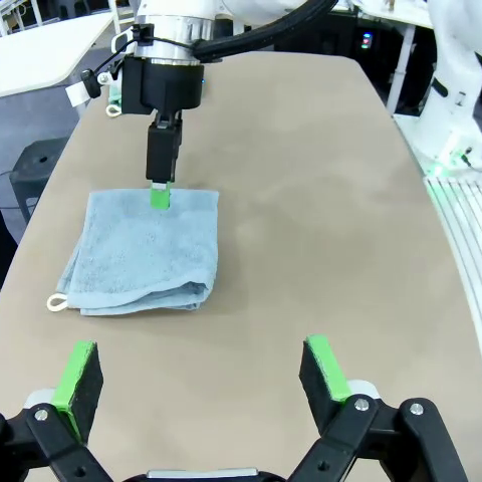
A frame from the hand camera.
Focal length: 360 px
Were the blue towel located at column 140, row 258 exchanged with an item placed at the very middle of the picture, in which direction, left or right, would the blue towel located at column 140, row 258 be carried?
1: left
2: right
2

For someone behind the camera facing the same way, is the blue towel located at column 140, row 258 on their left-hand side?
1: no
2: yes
2

